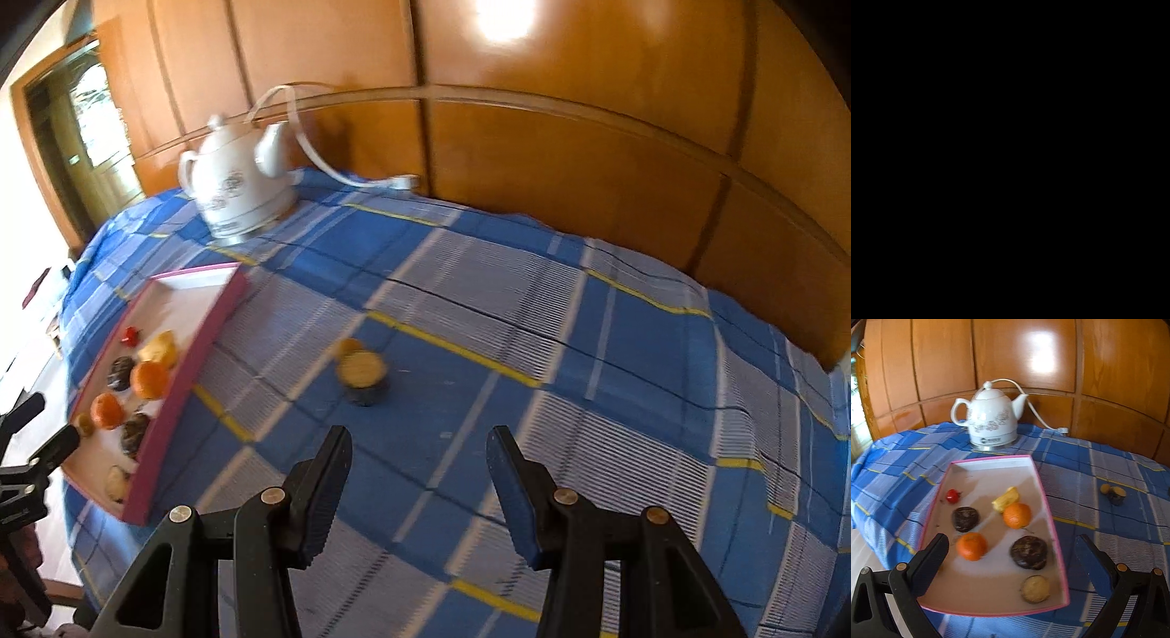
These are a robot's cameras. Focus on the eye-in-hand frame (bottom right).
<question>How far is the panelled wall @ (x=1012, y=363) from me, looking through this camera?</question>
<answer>Approximately 420 millimeters.</answer>
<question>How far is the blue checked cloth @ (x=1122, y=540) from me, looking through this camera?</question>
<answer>Approximately 188 millimeters.</answer>
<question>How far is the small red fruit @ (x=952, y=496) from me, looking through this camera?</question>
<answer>Approximately 256 millimeters.</answer>
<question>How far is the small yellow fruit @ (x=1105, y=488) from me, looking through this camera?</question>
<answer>Approximately 270 millimeters.</answer>
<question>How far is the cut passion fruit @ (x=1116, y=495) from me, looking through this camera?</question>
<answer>Approximately 243 millimeters.</answer>
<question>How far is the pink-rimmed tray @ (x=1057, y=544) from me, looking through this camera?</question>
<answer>Approximately 165 millimeters.</answer>
